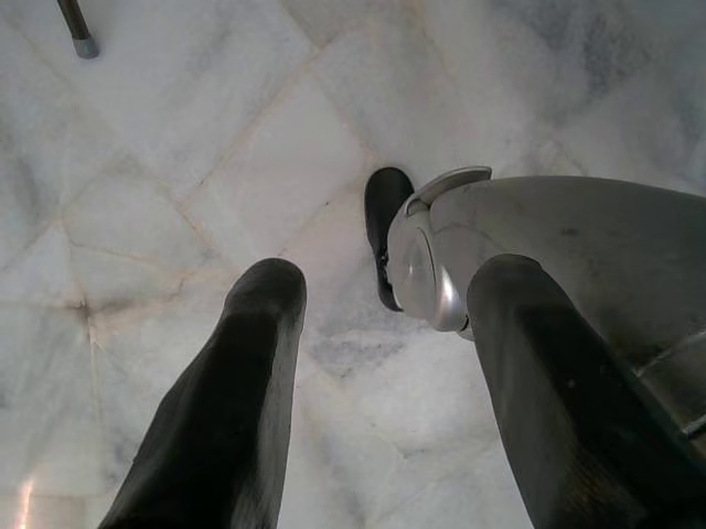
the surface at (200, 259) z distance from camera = 61 cm.
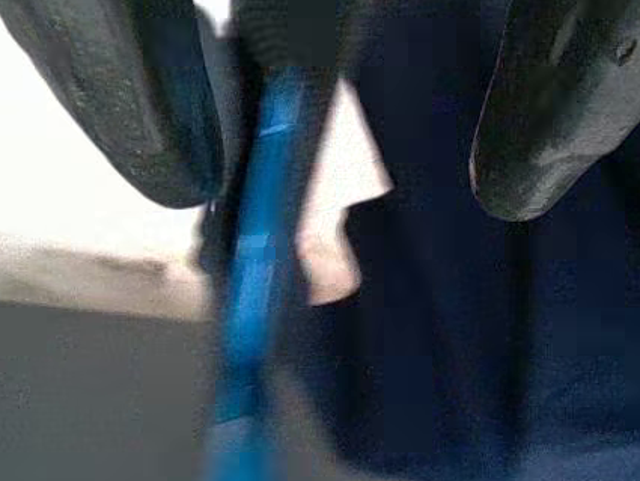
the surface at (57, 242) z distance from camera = 105 cm.
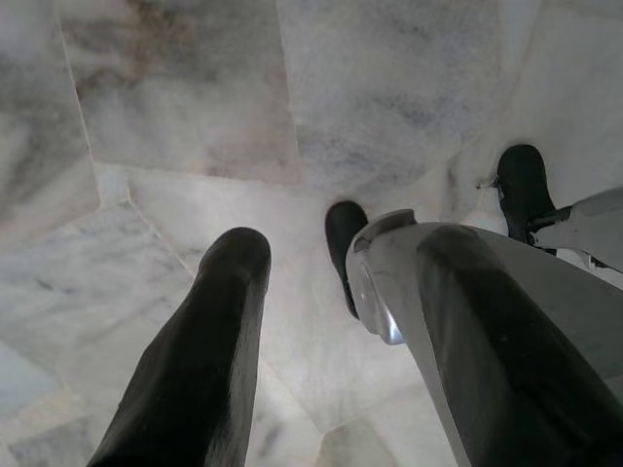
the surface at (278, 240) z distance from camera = 61 cm.
